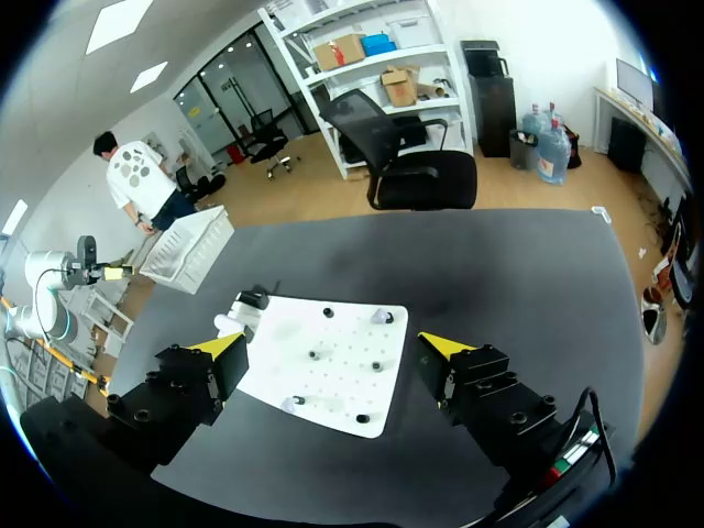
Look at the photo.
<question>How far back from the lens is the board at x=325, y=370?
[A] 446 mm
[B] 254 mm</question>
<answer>B</answer>
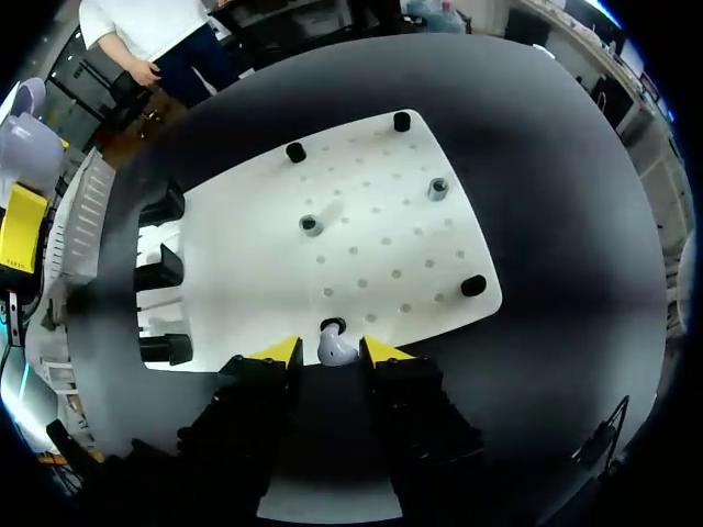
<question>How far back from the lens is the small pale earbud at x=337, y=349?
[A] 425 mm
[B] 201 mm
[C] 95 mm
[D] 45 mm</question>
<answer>C</answer>
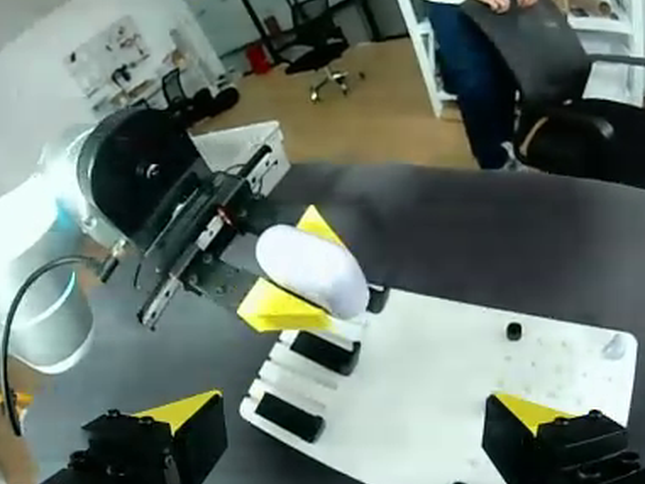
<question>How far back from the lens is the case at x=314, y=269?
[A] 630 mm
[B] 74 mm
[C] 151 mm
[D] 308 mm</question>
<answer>C</answer>
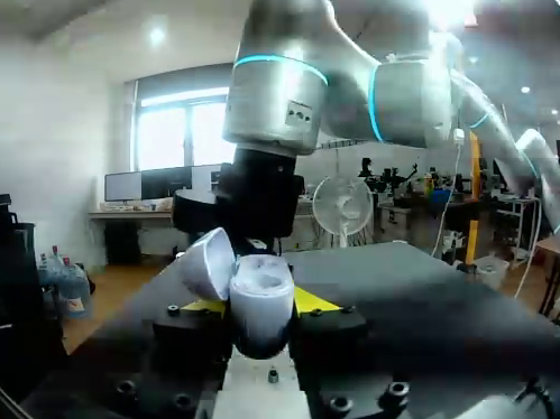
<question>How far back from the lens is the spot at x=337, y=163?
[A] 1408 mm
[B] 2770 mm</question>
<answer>B</answer>
